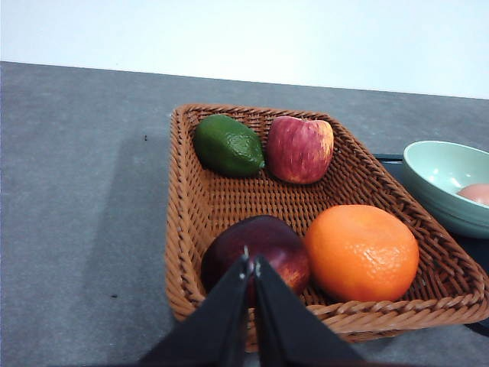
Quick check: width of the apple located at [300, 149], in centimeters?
6.9 cm
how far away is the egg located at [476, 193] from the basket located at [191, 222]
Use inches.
11.9 in
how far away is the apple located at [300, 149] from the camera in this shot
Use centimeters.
33.9 cm
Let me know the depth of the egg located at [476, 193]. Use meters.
0.365 m
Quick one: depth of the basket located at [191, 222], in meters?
0.237 m
